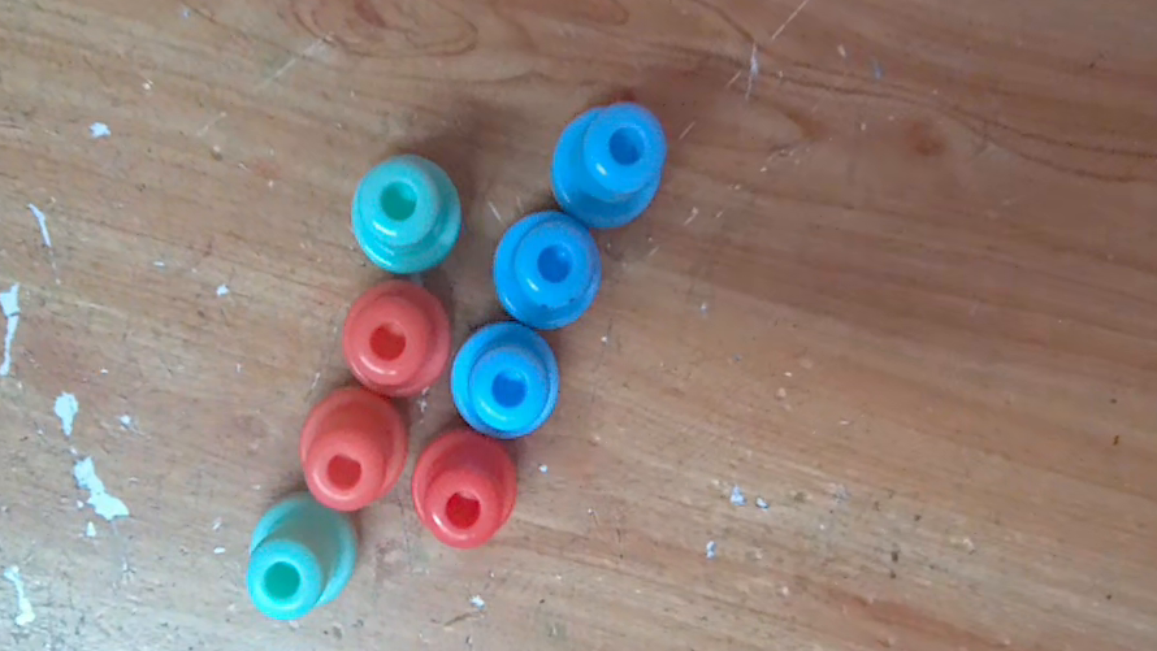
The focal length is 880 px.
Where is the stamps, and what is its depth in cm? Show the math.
Location: (395, 339)
Opposite edges: (377, 391), (419, 285)
Apparent span = sqrt((419 - 377)^2 + (391 - 285)^2) = 114 px
True span: about 2.3 cm
Depth = focal length * true span / apparent span = 880 * 2.3 / 114 = 17.8 cm
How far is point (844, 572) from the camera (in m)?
0.229
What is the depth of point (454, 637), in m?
0.229
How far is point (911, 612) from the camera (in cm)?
23.0
